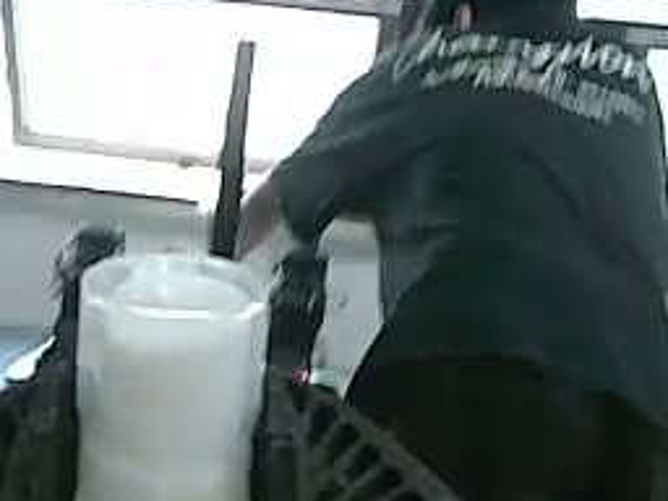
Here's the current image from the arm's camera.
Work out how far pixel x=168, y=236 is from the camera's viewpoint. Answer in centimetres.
Around 204.1 cm

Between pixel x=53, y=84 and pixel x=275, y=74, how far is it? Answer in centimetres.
Around 40.3 cm

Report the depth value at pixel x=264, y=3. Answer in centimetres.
Around 203.2 cm

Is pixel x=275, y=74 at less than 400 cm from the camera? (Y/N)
Y

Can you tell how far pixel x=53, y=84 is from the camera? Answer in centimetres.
Around 207.5 cm

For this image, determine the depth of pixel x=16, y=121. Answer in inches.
Around 82.1 in

